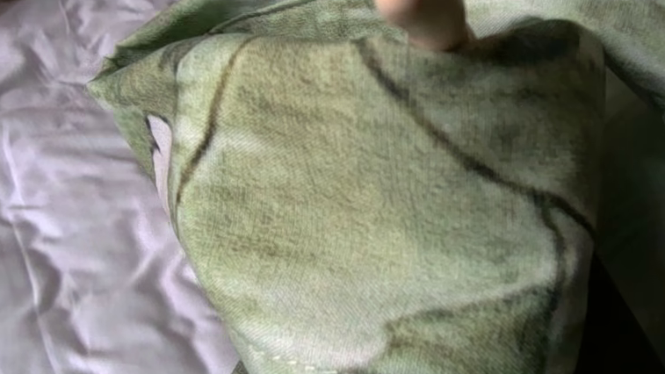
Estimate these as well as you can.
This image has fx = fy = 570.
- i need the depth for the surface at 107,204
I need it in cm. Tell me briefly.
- The depth of the surface at 107,204 is 53.9 centimeters.
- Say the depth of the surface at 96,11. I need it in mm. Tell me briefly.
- The range from the camera to the surface at 96,11 is 776 millimeters.
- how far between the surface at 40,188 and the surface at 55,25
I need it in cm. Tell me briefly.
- Measured point to point, the surface at 40,188 and the surface at 55,25 are 29.2 centimeters apart.
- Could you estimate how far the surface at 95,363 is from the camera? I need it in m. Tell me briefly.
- The surface at 95,363 lies at roughly 0.429 meters from the camera.
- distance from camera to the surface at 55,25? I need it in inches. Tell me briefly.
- The surface at 55,25 lies at roughly 29.4 inches from the camera.
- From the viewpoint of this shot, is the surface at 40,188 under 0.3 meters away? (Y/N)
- N.
